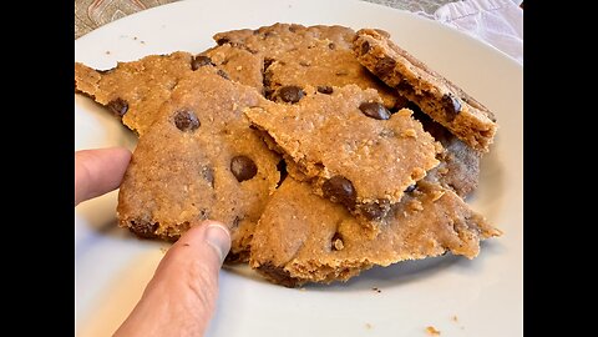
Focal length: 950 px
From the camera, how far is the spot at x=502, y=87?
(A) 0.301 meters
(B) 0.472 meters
(B) 0.472 meters
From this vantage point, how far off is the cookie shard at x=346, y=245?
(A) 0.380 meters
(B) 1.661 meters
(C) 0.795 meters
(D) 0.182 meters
(A) 0.380 meters
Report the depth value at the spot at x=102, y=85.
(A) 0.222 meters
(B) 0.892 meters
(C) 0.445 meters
(C) 0.445 meters
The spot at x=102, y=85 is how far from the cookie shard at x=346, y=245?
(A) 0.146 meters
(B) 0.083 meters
(A) 0.146 meters
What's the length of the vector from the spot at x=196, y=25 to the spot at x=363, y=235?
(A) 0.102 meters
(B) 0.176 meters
(B) 0.176 meters
